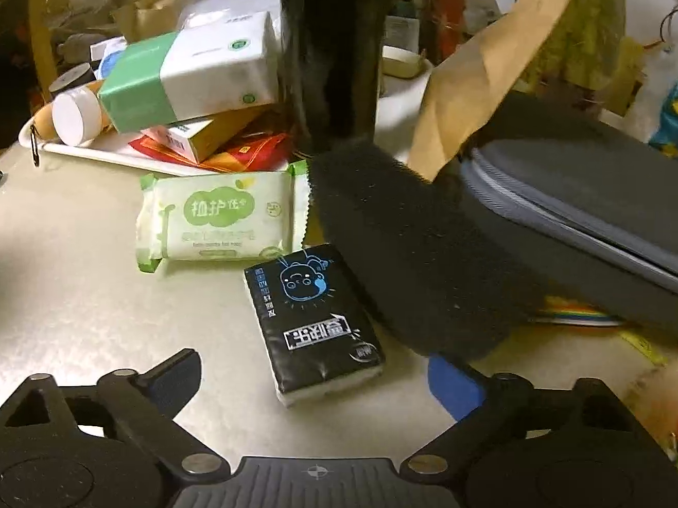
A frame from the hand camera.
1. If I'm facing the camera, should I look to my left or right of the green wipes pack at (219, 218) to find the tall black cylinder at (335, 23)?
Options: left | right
left
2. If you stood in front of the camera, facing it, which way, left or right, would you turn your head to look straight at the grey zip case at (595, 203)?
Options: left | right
left
